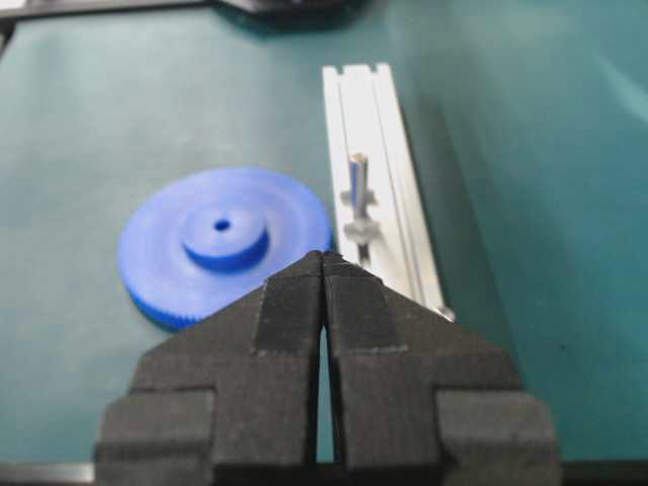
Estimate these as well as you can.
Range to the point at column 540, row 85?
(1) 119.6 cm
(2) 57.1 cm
2
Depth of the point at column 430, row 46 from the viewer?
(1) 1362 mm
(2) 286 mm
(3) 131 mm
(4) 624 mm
4
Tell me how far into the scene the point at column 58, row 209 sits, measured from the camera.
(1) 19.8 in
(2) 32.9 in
1
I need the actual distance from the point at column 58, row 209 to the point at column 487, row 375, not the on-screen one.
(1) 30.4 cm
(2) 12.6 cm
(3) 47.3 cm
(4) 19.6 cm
3
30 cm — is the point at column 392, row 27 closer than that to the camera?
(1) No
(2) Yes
1
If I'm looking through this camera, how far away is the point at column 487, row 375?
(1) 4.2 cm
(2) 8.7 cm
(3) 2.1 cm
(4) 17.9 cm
2
